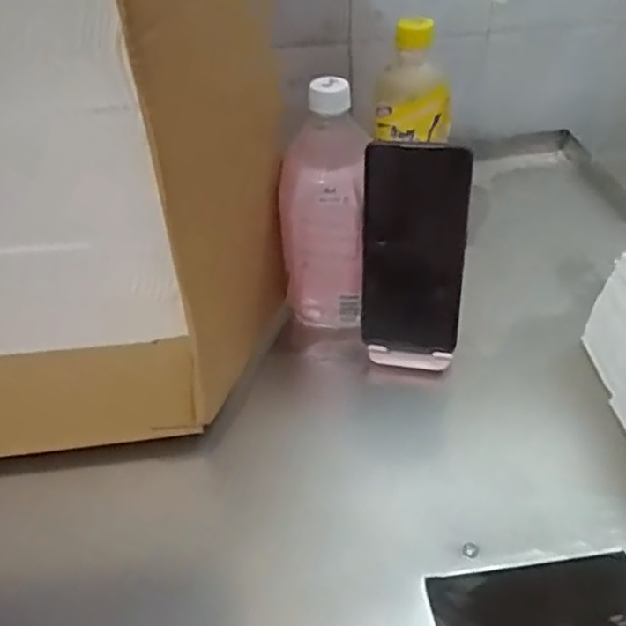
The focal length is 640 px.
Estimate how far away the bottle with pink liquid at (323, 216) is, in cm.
52.1
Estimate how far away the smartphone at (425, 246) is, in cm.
48.8
